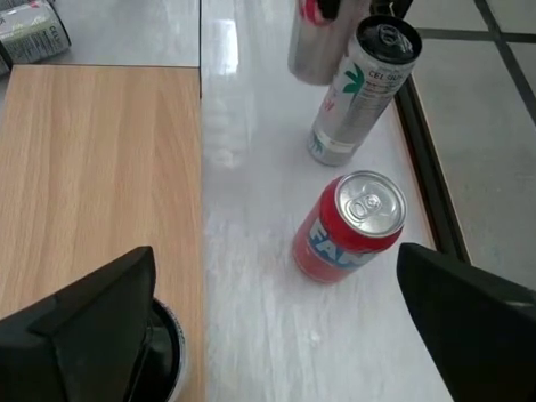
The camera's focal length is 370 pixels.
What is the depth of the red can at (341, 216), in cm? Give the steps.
True size ~ 6.1 cm
Opposite edges: (323, 190), (370, 258)
Apparent size = sqrt((370 - 323)**2 + (258 - 190)**2) = 83 px
Depth = focal length * true size / apparent size = 370 * 6.1 / 83 = 27.2 cm
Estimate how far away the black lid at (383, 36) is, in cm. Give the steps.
True size ~ 5.3 cm
Opposite edges: (357, 28), (420, 49)
Apparent size = sqrt((420 - 357)**2 + (49 - 28)**2) = 66 px
Depth = focal length * true size / apparent size = 370 * 5.3 / 66 = 29.7 cm
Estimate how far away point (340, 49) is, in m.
0.348
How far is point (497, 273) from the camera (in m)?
1.307
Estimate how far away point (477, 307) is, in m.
0.079
